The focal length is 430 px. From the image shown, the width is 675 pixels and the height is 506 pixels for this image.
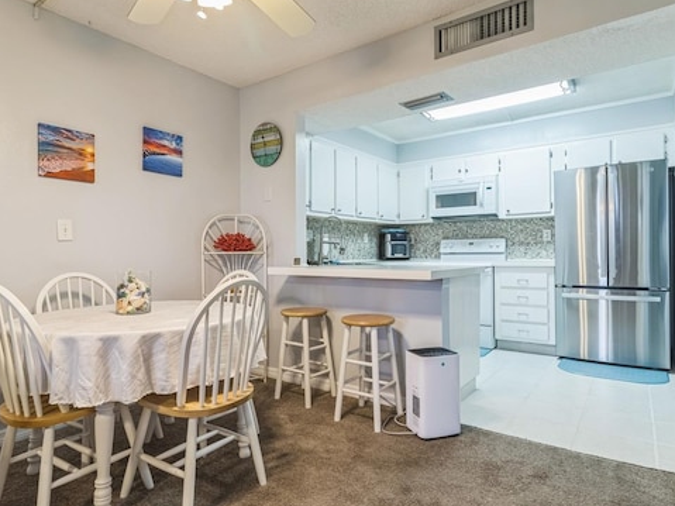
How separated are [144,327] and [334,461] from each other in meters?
1.12

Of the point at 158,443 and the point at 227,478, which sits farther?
the point at 158,443

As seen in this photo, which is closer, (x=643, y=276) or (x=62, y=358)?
(x=62, y=358)

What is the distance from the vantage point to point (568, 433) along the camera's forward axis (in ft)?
7.99

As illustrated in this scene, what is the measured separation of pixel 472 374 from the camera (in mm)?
3137

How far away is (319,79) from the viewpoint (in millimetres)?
3220

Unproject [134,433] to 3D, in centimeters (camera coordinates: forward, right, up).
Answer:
(182, -88, -78)

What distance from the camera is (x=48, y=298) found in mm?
2370

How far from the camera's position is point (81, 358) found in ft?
4.85

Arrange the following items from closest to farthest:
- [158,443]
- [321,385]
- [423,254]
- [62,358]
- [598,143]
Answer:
[62,358] < [158,443] < [321,385] < [598,143] < [423,254]

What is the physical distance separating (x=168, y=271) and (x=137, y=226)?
1.30 ft

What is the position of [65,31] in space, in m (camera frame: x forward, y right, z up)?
(2.54, -1.61, 1.31)

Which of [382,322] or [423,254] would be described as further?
[423,254]

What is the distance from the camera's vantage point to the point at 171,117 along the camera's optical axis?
316cm

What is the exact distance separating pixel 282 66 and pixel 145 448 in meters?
2.73

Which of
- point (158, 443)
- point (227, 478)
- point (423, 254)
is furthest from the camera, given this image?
point (423, 254)

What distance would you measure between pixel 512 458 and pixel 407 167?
3.92 m

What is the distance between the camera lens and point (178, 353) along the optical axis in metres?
1.62

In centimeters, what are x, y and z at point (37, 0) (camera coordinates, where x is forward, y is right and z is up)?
(236, -166, 139)

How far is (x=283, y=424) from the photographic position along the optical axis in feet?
8.23

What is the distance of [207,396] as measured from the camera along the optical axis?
68.0 inches

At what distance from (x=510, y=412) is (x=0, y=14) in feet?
12.2

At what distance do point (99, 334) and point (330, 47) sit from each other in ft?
7.92
